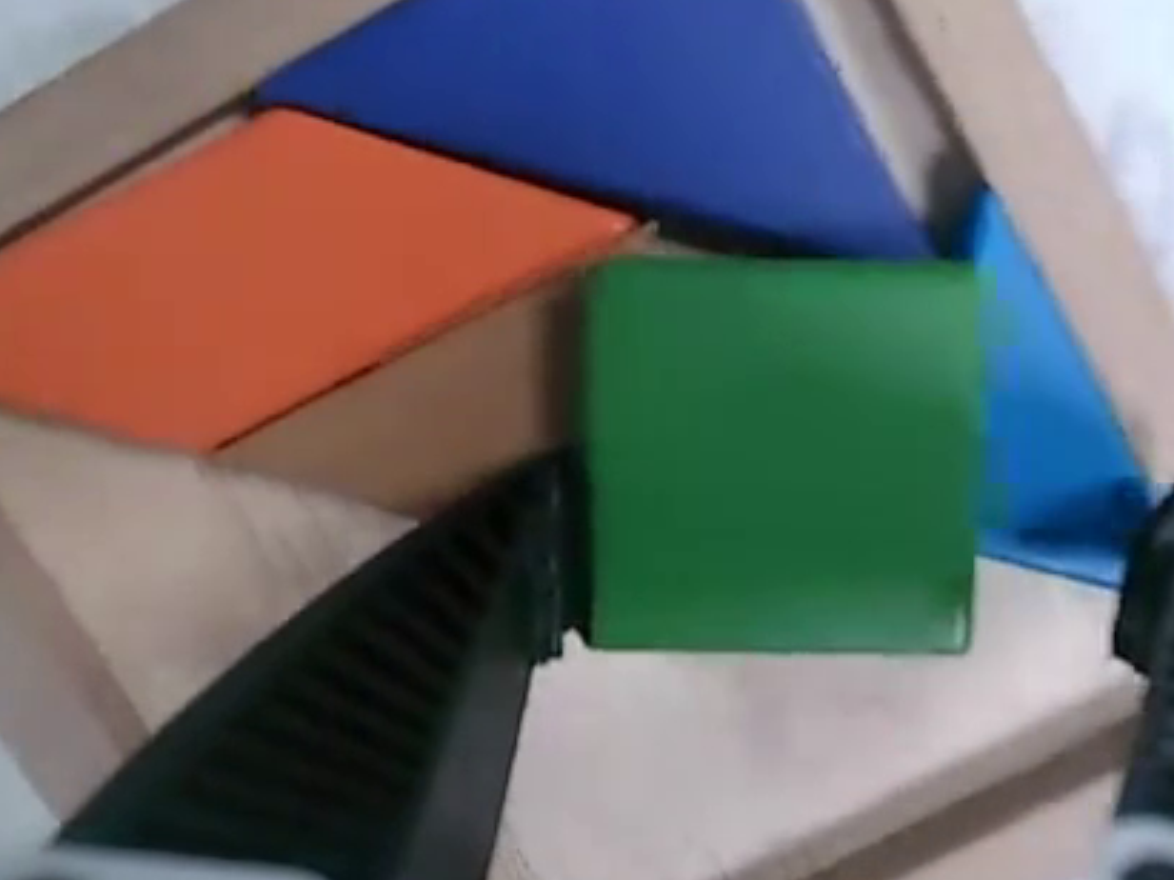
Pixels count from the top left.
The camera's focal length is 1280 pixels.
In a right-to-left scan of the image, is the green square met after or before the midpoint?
before
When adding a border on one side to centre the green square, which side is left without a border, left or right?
left
